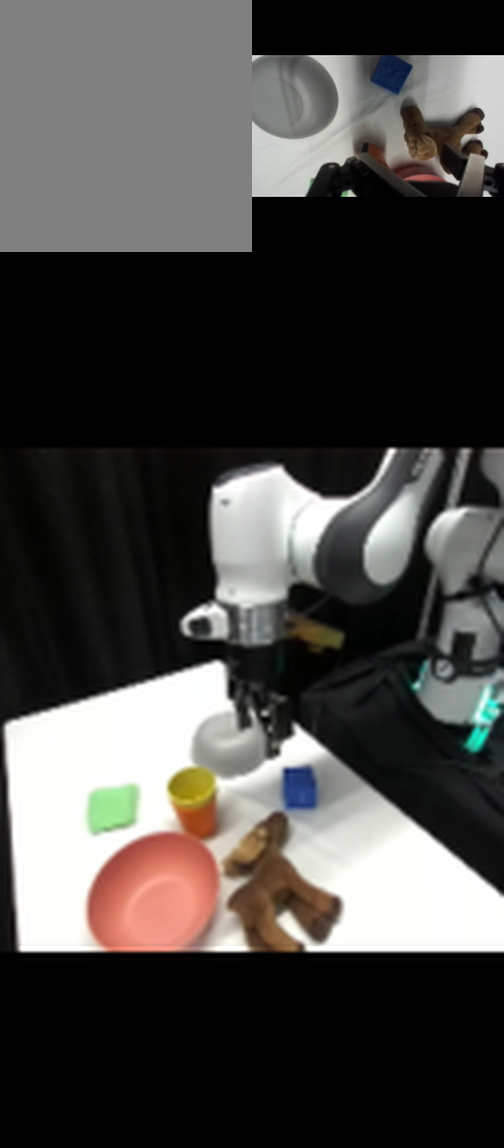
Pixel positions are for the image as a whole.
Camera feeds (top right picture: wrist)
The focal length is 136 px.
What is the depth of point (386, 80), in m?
0.242
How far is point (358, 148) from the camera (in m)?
0.334
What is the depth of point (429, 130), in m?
0.281
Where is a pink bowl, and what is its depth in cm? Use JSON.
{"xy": [415, 169], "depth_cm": 33.2}
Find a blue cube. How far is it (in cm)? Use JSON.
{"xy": [391, 73], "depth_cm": 23.9}
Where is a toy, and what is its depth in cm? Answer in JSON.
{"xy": [438, 135], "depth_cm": 28.5}
